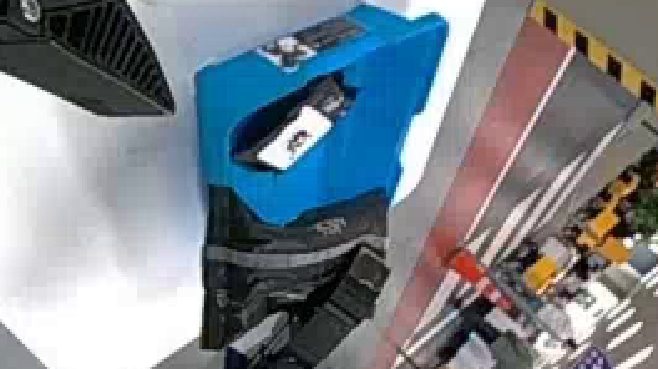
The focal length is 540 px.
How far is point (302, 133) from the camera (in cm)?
49.5
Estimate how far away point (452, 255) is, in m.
5.010
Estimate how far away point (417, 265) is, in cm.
446.5
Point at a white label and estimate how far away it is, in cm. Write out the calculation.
Position in the image: (302, 135)
Opposite edges: (270, 164), (320, 114)
Apparent size = √((320 - 270)² + (164 - 114)²) = 71 px
Actual size ≈ 6.5 cm
Depth = focal length · actual size / apparent size = 540 · 6.5 / 71 = 49.4 cm
